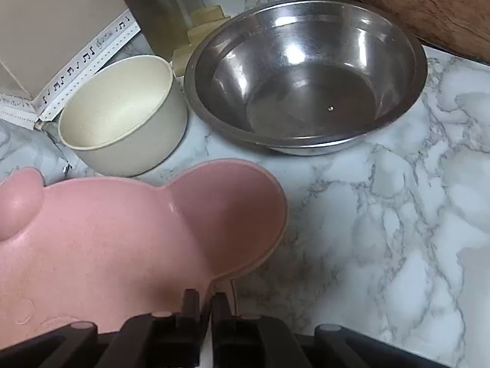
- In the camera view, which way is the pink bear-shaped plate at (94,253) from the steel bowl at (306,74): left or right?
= left
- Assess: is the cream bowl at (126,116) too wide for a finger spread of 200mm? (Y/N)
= N.
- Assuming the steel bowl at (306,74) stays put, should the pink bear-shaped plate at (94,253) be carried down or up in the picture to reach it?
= up
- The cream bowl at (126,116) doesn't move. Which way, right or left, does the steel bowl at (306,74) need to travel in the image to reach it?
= left
